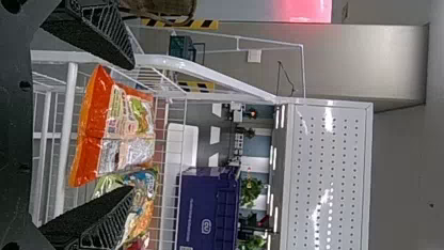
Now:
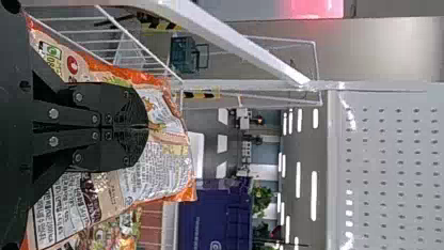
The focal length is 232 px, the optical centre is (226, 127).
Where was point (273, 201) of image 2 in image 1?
[263, 192]
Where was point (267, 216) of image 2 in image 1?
[256, 206]
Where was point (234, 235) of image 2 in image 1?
[222, 214]
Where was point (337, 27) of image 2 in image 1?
[325, 31]
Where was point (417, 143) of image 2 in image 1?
[345, 142]
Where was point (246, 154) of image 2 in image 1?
[238, 146]
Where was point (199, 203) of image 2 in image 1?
[193, 187]
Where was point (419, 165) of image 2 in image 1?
[345, 156]
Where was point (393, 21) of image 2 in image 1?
[375, 29]
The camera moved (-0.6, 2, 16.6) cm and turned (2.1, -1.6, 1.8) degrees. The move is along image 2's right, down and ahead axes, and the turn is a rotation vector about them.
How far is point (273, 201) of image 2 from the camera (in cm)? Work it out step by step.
Same point in image 1: (263, 192)
Lens distortion: small
Corrected for the turn = (263, 192) rotated by (-2.1, 1.6, -1.8) degrees = (272, 200)
Disparity in x = 272 - 273 = -1 px, too small to triangulate
Depth ≈ 855.3 cm
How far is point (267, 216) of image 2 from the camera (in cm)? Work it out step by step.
Same point in image 1: (256, 206)
Lens distortion: small
Corrected for the turn = (256, 206) rotated by (-2.1, 1.6, -1.8) degrees = (266, 215)
Disparity in x = 266 - 267 = -1 px, too small to triangulate
Depth ≈ 845.2 cm
